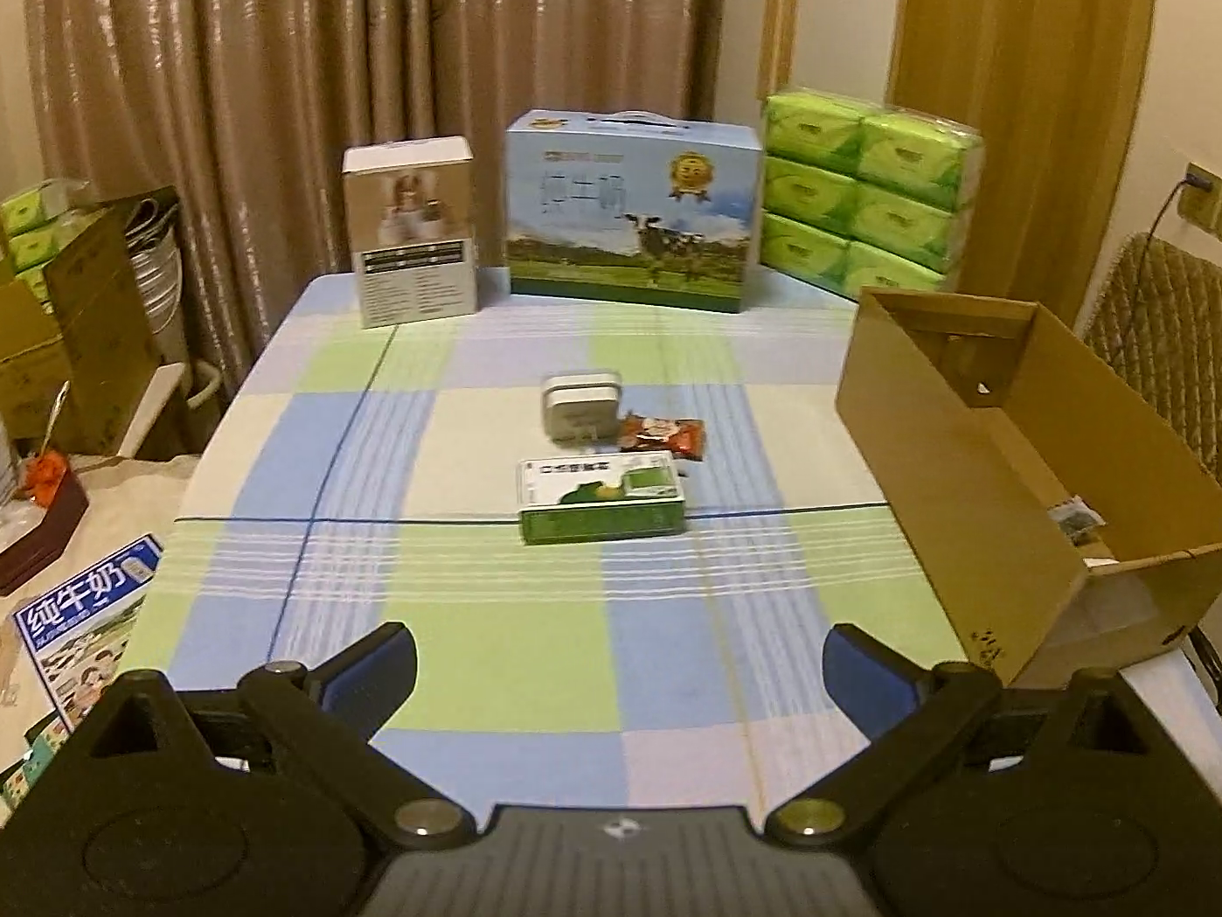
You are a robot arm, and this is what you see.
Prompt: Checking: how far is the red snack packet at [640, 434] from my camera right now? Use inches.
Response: 20.9 inches.

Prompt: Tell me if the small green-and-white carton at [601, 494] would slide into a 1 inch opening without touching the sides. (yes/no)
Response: No.

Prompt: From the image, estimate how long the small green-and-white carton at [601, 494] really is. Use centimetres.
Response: 11.3 centimetres.

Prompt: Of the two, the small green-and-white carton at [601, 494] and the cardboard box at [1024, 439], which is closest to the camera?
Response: The small green-and-white carton.

